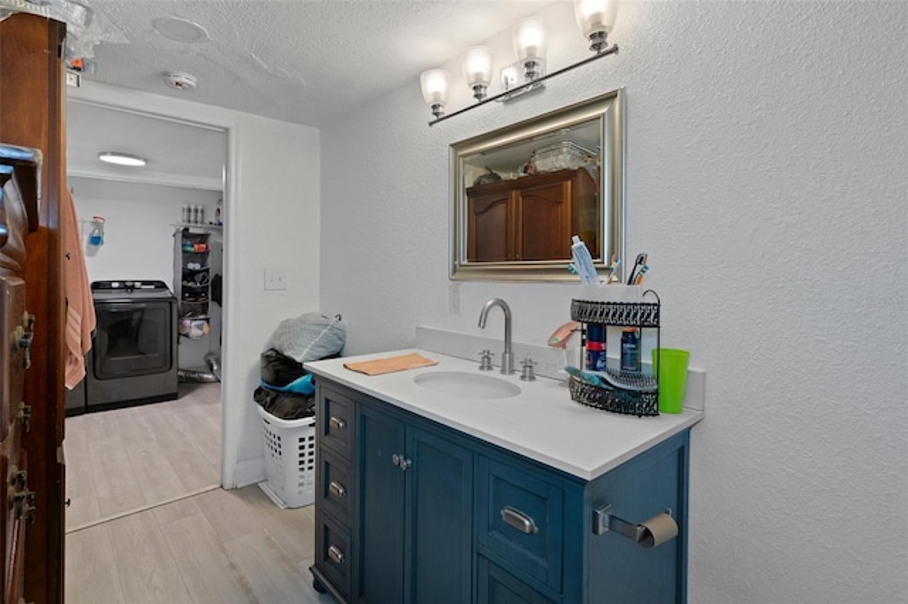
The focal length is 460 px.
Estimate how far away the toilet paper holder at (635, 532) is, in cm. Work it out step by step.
Opposite edges: (592, 524), (678, 530)
True size across the line of sight ≈ 16.7 cm
Apparent size = √((678 - 592)² + (530 - 524)²) = 86 px
Distance from the camera = focal length × true size / apparent size = 460 × 16.7 / 86 = 89.3 cm
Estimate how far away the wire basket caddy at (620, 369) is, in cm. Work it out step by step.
Opposite edges: (615, 286), (615, 413)
True size across the line of sight ≈ 32.4 cm
Apparent size = 413 - 286 = 127 px
Distance from the camera = focal length × true size / apparent size = 460 × 32.4 / 127 = 117.4 cm
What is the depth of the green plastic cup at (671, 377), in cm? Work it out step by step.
Opposite edges: (671, 347), (671, 414)
True size across the line of sight ≈ 17.0 cm
Apparent size = 414 - 347 = 67 px
Distance from the camera = focal length × true size / apparent size = 460 × 17.0 / 67 = 116.7 cm
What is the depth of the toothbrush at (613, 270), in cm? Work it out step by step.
Opposite edges: (617, 256), (608, 284)
True size across the line of sight ≈ 8.7 cm
Apparent size = √((617 - 608)² + (284 - 256)²) = 29 px
Distance from the camera = focal length × true size / apparent size = 460 × 8.7 / 29 = 138.0 cm
